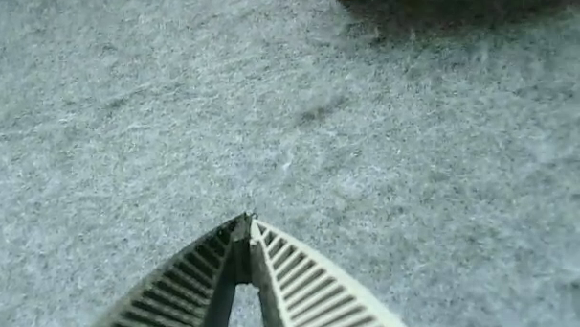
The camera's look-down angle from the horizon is 69 deg.
